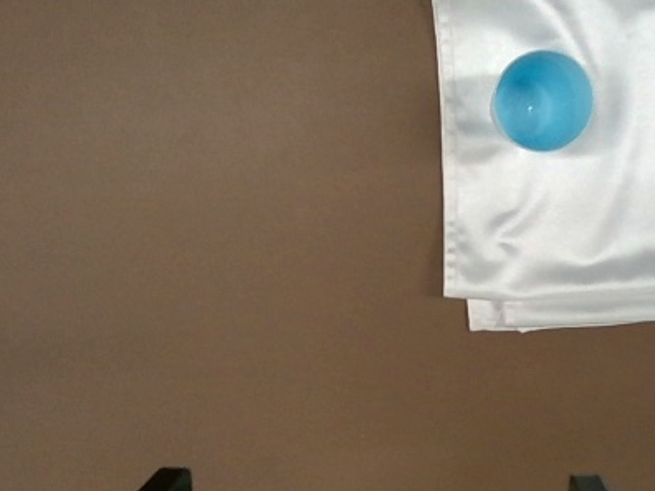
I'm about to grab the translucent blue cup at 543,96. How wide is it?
7.3 cm.
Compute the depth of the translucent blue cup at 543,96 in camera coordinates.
46.5 cm.
